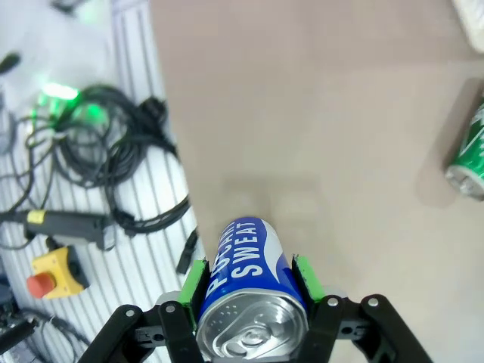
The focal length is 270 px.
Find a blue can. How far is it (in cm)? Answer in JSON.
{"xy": [246, 292], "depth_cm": 9.5}
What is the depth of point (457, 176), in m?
0.200
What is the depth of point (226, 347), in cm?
9.5
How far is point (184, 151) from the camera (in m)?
0.234
